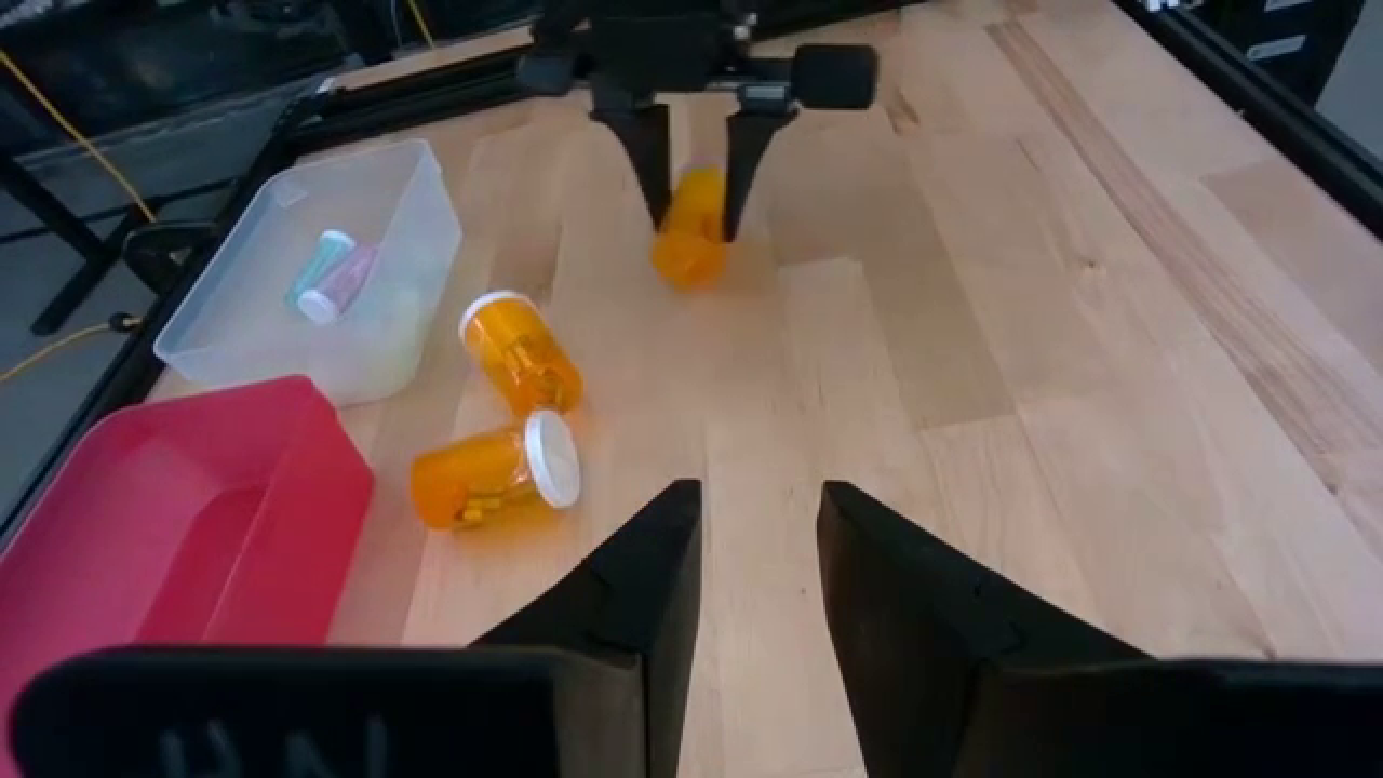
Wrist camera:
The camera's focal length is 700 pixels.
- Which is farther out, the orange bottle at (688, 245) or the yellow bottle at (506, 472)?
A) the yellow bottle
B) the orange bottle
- B)
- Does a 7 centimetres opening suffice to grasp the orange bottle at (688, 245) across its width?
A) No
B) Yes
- B)
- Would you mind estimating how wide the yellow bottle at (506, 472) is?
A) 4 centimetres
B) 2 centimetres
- A)
